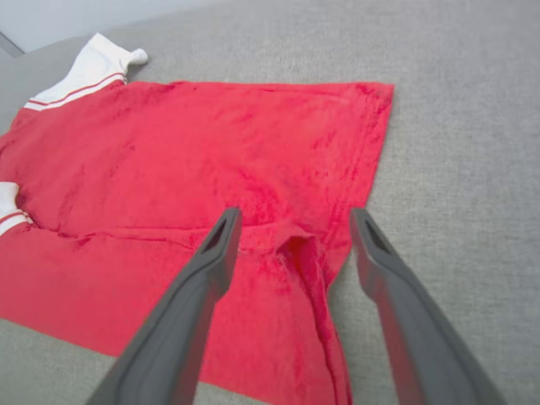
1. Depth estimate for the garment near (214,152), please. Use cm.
23.2 centimetres from the camera.
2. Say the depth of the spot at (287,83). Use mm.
The spot at (287,83) sits about 249 millimetres away.
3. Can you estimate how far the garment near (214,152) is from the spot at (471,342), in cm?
Estimated: 21.4 centimetres.
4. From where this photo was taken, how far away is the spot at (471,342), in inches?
5.3 inches, roughly.
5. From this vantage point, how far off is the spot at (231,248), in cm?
It's about 9.1 centimetres away.
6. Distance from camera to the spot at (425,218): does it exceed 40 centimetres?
no
